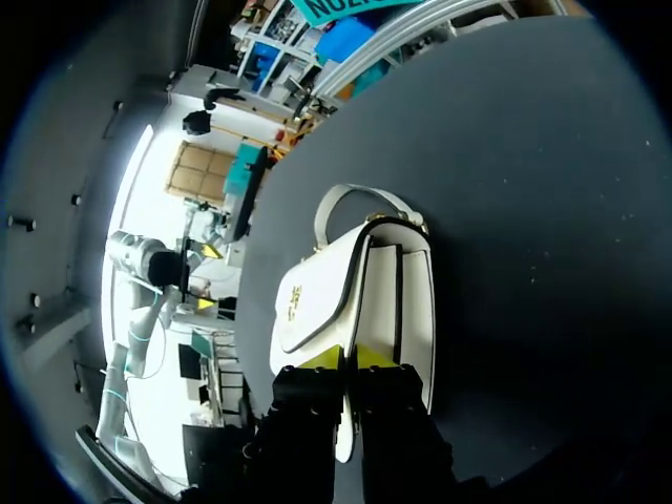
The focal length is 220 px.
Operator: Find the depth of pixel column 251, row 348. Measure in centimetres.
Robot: 51.6 centimetres
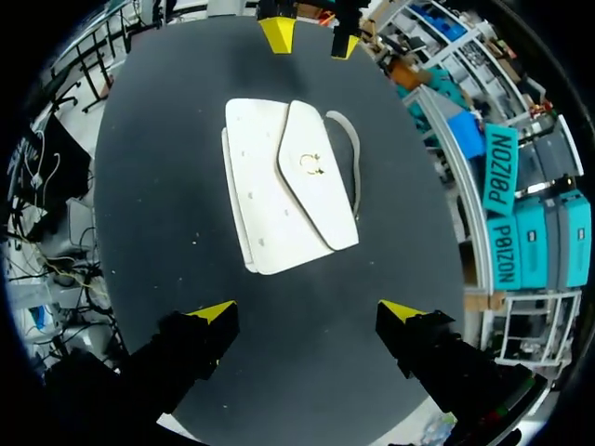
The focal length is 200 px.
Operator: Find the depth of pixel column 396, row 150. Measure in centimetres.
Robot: 35.9 centimetres
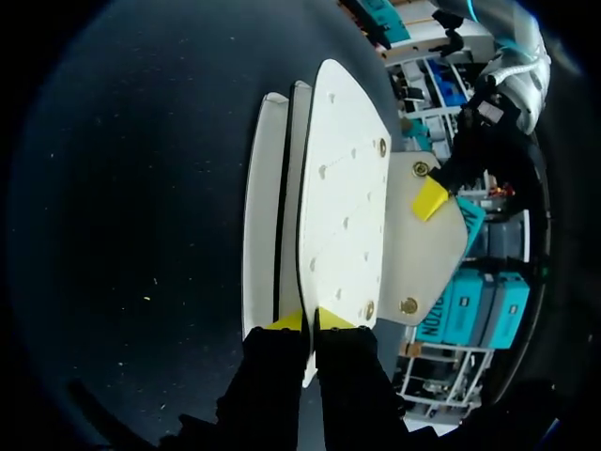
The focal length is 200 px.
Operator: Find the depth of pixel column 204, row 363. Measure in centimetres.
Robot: 9.1 centimetres
